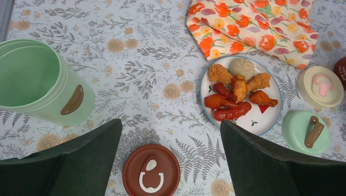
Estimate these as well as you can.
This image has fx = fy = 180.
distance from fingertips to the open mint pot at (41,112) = 219 millimeters
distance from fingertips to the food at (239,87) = 302 millimeters
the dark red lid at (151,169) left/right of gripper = left
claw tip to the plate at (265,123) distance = 347 millimeters
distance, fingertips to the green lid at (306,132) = 410 millimeters
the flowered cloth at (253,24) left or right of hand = right
